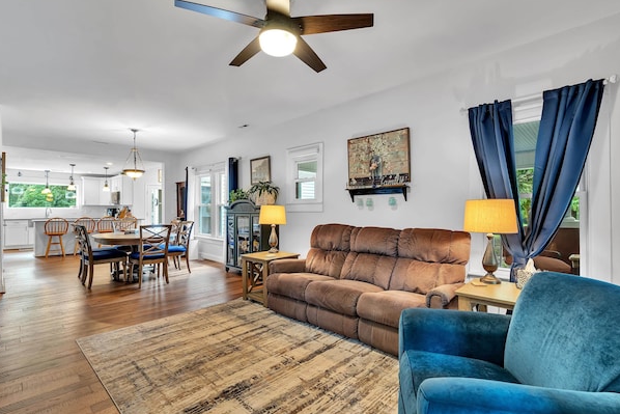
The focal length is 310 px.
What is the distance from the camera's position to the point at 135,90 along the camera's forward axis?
12.3ft

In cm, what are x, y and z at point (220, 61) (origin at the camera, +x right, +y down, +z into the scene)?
(-87, -142, 307)

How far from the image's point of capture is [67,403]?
6.39 feet

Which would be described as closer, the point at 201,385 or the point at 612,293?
the point at 612,293

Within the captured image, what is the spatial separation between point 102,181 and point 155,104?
8.78m

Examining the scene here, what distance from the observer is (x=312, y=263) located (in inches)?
145

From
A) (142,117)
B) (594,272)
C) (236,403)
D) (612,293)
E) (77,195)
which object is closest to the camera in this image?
(612,293)

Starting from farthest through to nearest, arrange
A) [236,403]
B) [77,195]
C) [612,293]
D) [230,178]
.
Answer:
1. [77,195]
2. [230,178]
3. [236,403]
4. [612,293]

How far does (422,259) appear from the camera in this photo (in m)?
2.92

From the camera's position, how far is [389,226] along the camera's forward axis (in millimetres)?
3724

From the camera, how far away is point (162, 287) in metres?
4.73

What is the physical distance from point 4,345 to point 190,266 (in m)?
3.64

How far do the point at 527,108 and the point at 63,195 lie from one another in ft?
43.2

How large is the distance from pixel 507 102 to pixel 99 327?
4.45 metres

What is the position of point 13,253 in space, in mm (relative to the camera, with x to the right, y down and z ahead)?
(-7940, 1251, 8576)

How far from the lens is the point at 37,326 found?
3.21 meters

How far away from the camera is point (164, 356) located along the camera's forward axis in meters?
2.53

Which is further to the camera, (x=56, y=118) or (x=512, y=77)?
(x=56, y=118)

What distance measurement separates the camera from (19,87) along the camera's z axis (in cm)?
367

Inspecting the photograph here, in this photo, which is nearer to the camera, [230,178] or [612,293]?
[612,293]

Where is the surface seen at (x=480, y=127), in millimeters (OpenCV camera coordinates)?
(1594, -746, 2876)

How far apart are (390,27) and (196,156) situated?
5.88 meters

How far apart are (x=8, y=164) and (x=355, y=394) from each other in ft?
37.5
